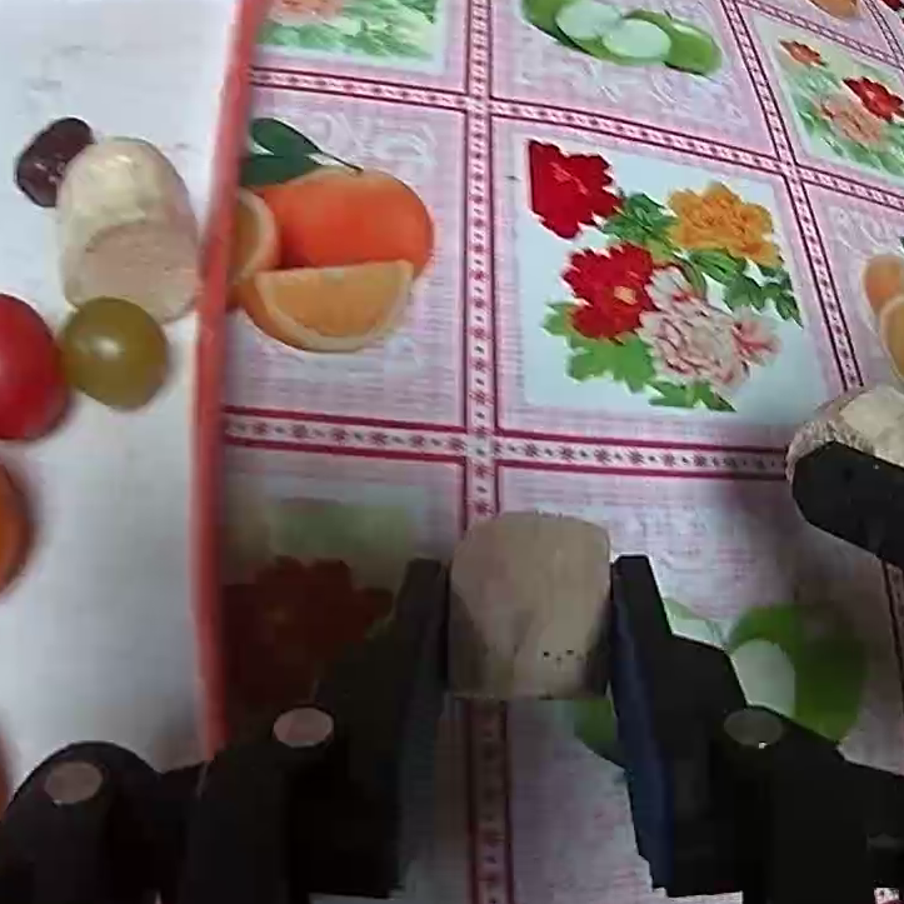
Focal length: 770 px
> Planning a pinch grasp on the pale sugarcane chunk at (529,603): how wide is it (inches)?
It measures about 0.9 in.
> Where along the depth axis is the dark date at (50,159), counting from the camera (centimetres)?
16.8 cm, roughly.
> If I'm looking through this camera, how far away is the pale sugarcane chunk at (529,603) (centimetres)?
Close to 10.5 cm.
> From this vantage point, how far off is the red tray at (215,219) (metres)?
0.161 m from the camera.
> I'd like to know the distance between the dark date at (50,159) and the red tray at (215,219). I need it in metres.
Close to 0.059 m.
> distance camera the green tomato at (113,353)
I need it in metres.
The green tomato at (113,353) sits about 0.148 m away.
